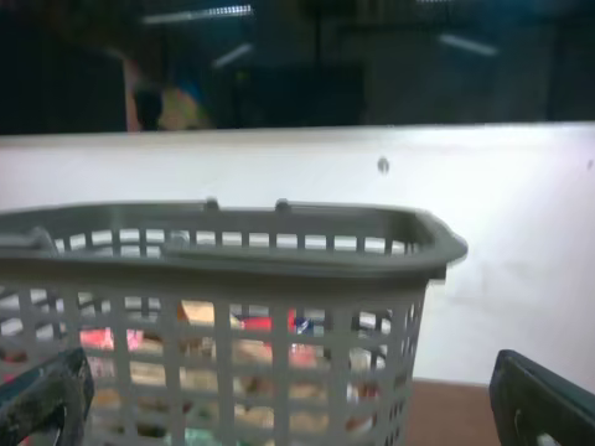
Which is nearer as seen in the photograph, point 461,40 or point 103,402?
point 103,402

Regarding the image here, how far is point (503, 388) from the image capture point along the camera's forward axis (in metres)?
0.090

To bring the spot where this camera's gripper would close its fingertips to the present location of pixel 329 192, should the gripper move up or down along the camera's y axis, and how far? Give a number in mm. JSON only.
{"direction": "up", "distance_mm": 82}

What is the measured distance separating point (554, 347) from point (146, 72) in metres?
0.785

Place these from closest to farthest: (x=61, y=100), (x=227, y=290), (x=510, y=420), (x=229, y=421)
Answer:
(x=510, y=420)
(x=227, y=290)
(x=229, y=421)
(x=61, y=100)

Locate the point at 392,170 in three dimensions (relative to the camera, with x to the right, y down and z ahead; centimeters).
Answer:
(14.2, -7.9, 60.5)

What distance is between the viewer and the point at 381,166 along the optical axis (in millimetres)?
608

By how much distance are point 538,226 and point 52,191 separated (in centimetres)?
80.3

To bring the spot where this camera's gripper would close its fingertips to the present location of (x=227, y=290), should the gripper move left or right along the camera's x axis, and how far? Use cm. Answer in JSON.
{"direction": "left", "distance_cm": 3.9}

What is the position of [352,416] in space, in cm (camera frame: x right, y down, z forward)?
(3.4, 11.9, 24.7)

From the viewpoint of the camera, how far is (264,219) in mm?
517

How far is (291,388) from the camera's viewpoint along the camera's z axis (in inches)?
9.74

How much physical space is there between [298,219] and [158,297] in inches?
11.11

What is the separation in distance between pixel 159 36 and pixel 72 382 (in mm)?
718

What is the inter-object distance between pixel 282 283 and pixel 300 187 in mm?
421

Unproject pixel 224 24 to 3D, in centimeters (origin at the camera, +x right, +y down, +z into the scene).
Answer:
(-12.0, -32.9, 66.1)

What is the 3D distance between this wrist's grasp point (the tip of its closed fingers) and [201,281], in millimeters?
150

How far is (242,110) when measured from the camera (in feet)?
2.219

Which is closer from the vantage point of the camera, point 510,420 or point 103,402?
point 510,420

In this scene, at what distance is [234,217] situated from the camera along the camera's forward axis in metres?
0.523

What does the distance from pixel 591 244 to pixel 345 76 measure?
1.421ft

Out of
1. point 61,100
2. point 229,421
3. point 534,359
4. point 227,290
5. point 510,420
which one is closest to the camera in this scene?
point 510,420

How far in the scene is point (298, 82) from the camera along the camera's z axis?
0.654 meters

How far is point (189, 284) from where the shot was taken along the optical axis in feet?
0.779

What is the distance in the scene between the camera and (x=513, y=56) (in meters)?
0.590

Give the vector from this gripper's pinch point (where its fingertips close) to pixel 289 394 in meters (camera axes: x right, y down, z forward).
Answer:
(-0.004, 0.071, 0.152)
